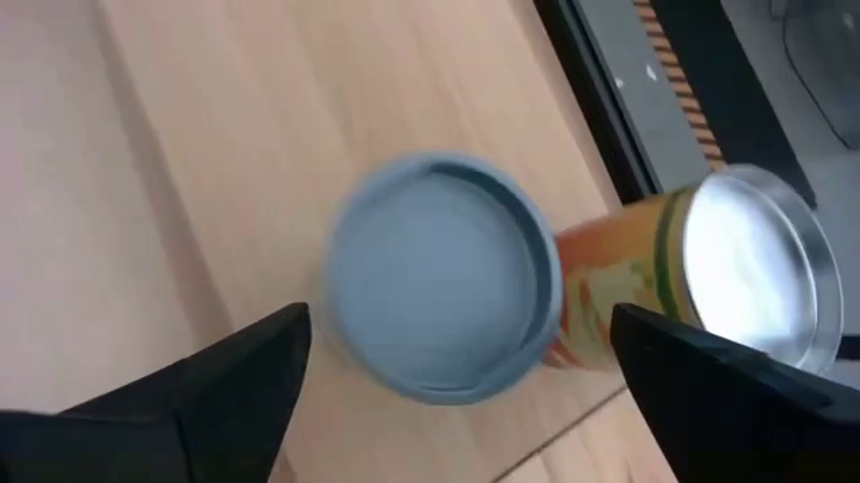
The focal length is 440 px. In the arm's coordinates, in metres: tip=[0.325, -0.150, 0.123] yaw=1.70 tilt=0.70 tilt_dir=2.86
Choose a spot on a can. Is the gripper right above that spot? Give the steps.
Can: at (712, 254)
Spot straight below the gripper: (446, 324)
Gap right in the image ≈ 0.074 m
Gap up in the image ≈ 0.021 m
Image right, in the arm's axes = (cos(yaw), sin(yaw)) = (cos(1.70), sin(1.70)) = (-0.129, 0.992)
Image up, in the arm's axes = (-sin(yaw), cos(yaw)) = (-0.992, -0.129)
Move = gap right × image right + gap up × image up = 0.074 × (-0.129, 0.992) + 0.021 × (-0.992, -0.129) = (-0.030, 0.071) m
Target = tip + move = (0.325, -0.150) + (-0.030, 0.071) = (0.295, -0.079) m
Distance to move = √((-0.030)² + 0.071²) = 0.077 m
Lined up (within 0.02 m)? 0.077 ≥ 0.02, so no
